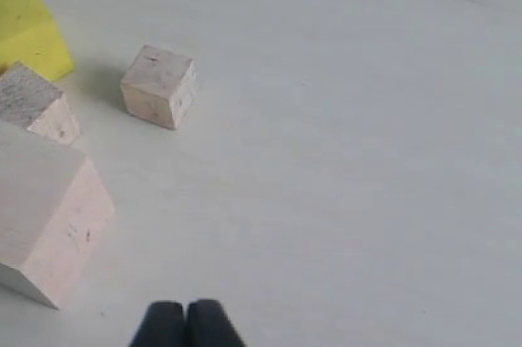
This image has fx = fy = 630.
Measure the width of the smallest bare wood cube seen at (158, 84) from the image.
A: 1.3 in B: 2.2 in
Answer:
B: 2.2 in
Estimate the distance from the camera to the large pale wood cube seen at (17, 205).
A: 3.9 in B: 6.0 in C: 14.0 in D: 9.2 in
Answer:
C: 14.0 in
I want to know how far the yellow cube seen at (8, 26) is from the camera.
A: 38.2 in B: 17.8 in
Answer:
B: 17.8 in
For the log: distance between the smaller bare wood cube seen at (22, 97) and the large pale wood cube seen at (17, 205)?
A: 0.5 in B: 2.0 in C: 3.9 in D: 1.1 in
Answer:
C: 3.9 in
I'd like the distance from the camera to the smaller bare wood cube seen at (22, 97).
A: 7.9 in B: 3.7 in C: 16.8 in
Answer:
C: 16.8 in
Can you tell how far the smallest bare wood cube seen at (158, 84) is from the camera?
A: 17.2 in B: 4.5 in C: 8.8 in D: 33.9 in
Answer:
A: 17.2 in
